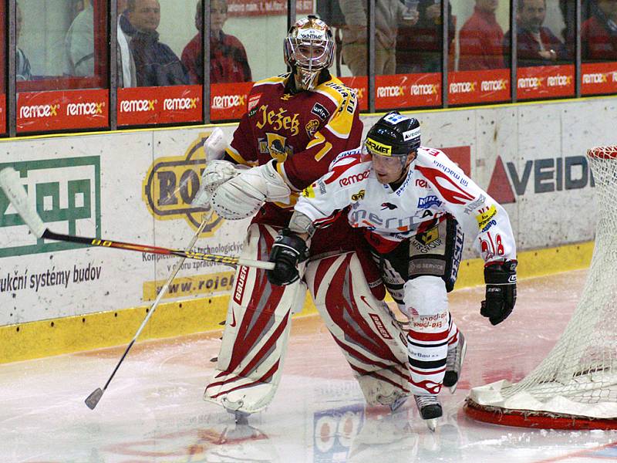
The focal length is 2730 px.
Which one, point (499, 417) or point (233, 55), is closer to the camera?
point (499, 417)

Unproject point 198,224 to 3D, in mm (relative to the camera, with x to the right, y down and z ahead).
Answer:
(-569, -38, 14148)

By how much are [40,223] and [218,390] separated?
1.22 metres

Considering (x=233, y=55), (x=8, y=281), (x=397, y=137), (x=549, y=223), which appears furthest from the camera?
(x=549, y=223)

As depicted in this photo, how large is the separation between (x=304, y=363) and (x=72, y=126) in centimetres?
165

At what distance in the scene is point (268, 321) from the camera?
10305 millimetres

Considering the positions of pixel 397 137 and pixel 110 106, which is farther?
pixel 110 106

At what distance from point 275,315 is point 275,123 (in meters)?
0.72

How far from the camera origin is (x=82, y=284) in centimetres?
1308

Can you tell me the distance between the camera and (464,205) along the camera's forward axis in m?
9.70

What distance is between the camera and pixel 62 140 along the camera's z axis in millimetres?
12875

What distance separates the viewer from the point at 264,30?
595 inches

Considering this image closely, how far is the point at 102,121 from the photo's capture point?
44.0 ft

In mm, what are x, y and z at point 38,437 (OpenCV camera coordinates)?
(-992, 757, 10031)

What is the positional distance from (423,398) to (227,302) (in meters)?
4.64

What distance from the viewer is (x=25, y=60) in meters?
12.9

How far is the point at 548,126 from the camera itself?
17859 millimetres

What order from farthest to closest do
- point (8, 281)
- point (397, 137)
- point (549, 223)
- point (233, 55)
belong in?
point (549, 223) → point (233, 55) → point (8, 281) → point (397, 137)

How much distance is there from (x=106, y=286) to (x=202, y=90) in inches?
61.6

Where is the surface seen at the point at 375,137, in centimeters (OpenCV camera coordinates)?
(23, -32, 945)

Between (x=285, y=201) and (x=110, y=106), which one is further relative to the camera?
(x=110, y=106)

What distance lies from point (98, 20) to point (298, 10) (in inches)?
87.0

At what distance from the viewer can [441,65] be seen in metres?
17.0
